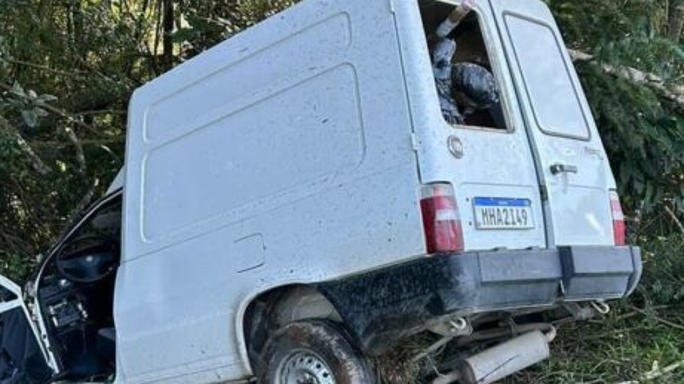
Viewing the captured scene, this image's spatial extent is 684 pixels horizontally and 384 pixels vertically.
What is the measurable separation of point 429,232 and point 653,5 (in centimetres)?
402

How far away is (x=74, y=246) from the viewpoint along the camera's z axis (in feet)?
17.8

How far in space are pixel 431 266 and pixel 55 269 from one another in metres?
2.58

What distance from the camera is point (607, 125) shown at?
251 inches

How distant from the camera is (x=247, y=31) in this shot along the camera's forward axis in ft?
14.9

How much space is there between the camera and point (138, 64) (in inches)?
352

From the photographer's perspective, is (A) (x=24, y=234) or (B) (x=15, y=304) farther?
(A) (x=24, y=234)

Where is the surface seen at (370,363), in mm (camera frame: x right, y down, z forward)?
(126, 778, 4172)

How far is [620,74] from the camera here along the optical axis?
6214mm

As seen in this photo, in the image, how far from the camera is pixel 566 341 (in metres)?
5.73

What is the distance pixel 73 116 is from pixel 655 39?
176 inches

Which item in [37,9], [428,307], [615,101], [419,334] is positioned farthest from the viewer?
[37,9]

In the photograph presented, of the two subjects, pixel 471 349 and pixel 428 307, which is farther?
pixel 471 349

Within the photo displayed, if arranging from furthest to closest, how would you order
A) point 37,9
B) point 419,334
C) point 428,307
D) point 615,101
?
point 37,9, point 615,101, point 419,334, point 428,307

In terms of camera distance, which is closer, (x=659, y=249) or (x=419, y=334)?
(x=419, y=334)

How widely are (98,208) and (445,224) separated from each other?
7.79 feet

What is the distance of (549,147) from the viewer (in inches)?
170

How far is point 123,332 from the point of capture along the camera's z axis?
495cm

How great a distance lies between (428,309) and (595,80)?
10.3 ft

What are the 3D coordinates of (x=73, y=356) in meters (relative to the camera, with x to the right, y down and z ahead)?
(-1.58, 0.97, 5.33)

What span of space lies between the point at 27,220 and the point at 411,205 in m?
4.51

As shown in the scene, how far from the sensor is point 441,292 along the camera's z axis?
3.72m

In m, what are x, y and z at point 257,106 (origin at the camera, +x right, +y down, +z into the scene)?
(-0.41, -0.42, 4.38)
